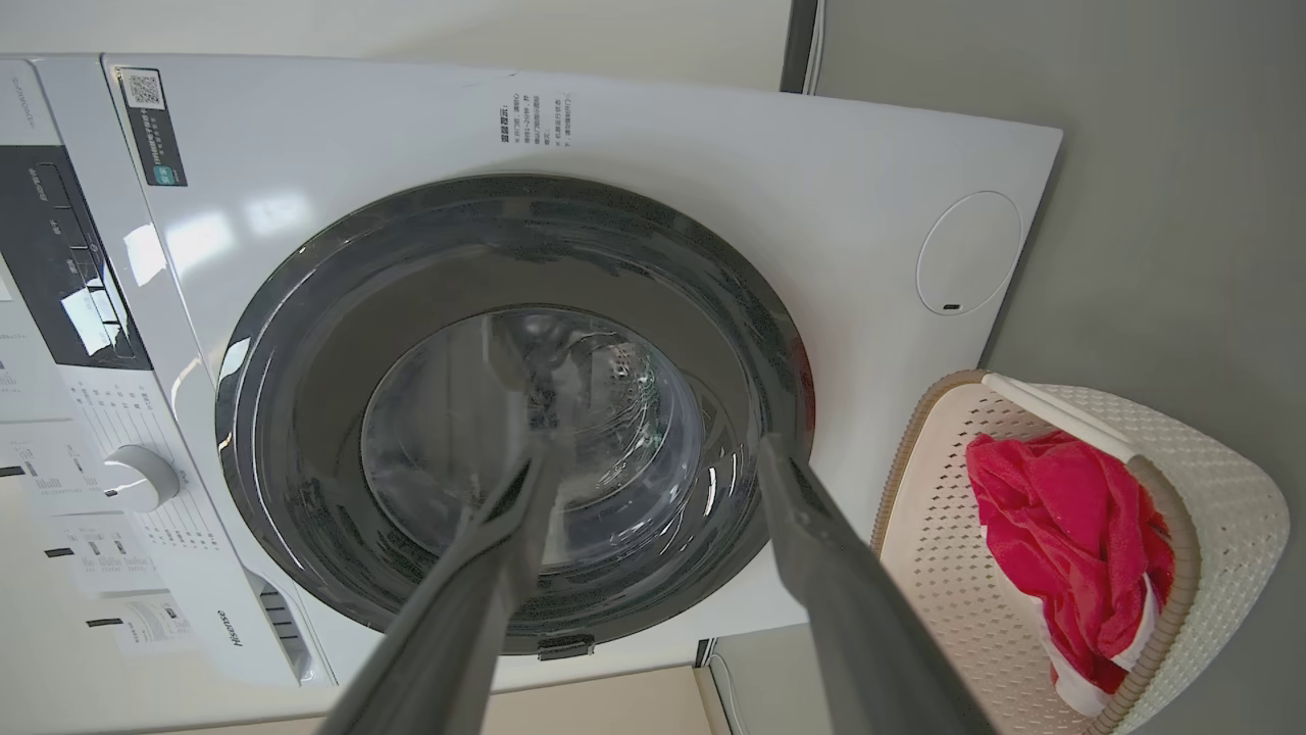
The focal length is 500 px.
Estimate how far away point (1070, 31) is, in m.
0.399
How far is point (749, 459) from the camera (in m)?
0.449
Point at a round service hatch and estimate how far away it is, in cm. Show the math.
Location: (968, 253)
Edges: (944, 315), (994, 192)
Apparent span = √((994 - 944)² + (315 - 192)²) = 133 px
True span ≈ 10.9 cm
Depth = focal length × true span / apparent span = 500 × 10.9 / 133 = 41.0 cm
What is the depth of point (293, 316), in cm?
32.4
